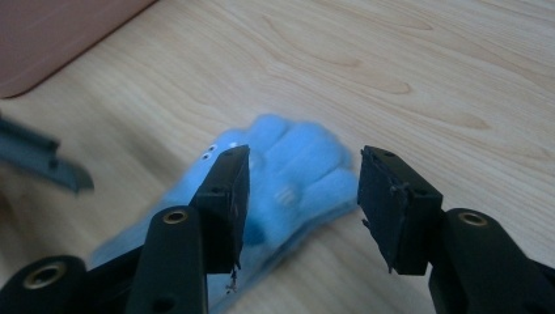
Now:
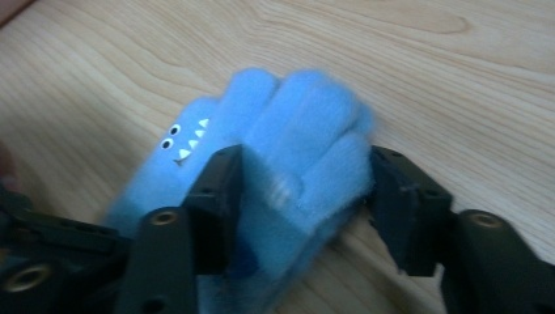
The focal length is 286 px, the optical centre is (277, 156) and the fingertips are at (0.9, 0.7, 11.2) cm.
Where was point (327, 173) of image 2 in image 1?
[321, 190]
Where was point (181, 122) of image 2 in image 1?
[218, 143]
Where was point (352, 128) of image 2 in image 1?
[340, 165]
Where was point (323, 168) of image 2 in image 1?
[318, 187]
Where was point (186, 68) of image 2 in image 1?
[212, 106]
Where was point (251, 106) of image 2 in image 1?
[268, 137]
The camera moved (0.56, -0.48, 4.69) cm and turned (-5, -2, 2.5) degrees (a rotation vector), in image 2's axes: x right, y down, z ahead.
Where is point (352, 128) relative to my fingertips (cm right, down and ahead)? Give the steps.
Match in image 1: (340, 165)
Lens distortion: small
Without the rotation = (340, 165) rotated by (5, 2, -2.5) degrees = (350, 137)
Parallax in y = 137 - 128 = 9 px, too small to triangulate
Depth ≈ 9.0 cm
Right of the camera = (x - centre x) * depth / focal length = (352 - 277) * 9.0 / 286 = 2.4 cm
Down from the camera = (y - centre y) * depth / focal length = (128 - 156) * 9.0 / 286 = -0.9 cm
From the fingertips = (right, down, depth) - fingertips = (2.4, -0.9, 9.0) - (0.9, 0.7, 11.2) = (1.5, -1.6, -2.2) cm
Between the fingers? no
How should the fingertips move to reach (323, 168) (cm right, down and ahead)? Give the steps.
Match in image 1: (318, 187)
Lens distortion: too large to triangulate
Depth ≈ 8.3 cm
Right of the camera = (x - centre x) * depth / focal length = (323 - 277) * 8.3 / 286 = 1.3 cm
Down from the camera = (y - centre y) * depth / focal length = (168 - 156) * 8.3 / 286 = 0.3 cm
From the fingertips = (right, down, depth) - fingertips = (1.3, 0.3, 8.3) - (0.9, 0.7, 11.2) = (0.4, -0.4, -2.9) cm
Between the fingers? maybe
